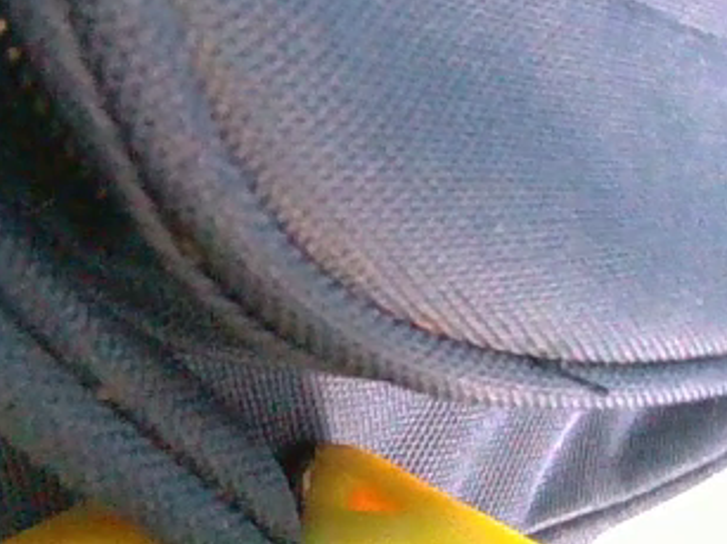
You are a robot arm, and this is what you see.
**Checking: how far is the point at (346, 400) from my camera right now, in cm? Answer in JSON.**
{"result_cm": 9}

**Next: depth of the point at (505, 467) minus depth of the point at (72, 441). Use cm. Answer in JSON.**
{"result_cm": 6}

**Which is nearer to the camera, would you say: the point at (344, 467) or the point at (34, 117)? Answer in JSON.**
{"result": "point at (34, 117)"}

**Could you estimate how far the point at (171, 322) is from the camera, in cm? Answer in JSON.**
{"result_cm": 7}

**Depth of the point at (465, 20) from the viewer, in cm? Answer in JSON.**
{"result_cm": 8}

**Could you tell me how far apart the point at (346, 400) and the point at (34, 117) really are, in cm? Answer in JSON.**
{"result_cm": 4}

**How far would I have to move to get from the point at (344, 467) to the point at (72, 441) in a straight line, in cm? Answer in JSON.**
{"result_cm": 3}

